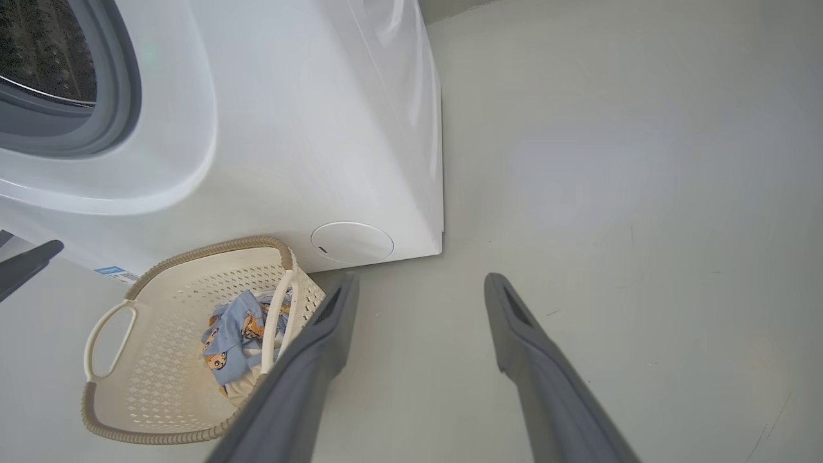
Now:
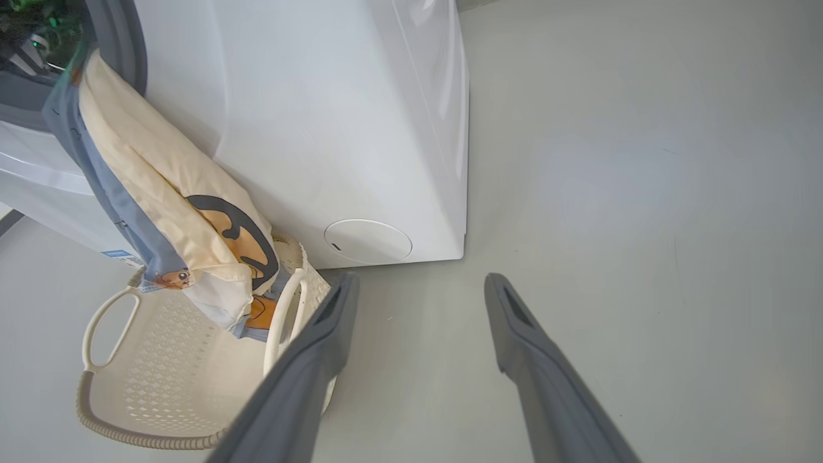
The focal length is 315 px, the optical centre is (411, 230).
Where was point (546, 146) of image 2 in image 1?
[515, 146]
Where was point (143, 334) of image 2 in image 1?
[142, 345]
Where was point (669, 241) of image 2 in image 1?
[627, 226]
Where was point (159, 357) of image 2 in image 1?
[158, 367]
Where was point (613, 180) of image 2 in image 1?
[576, 173]
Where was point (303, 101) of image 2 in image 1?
[285, 117]
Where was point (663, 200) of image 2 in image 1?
[621, 189]
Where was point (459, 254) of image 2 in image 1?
[438, 251]
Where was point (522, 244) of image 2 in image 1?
[496, 237]
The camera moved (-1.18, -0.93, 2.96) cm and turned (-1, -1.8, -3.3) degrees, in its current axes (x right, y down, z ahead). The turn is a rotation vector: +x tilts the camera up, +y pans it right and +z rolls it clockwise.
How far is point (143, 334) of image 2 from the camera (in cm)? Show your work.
Same point in image 1: (142, 345)
Lens distortion: too large to triangulate
Estimated depth ≈ 41.0 cm
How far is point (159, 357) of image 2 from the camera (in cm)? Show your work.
Same point in image 1: (158, 367)
Lens distortion: too large to triangulate
Estimated depth ≈ 42.3 cm
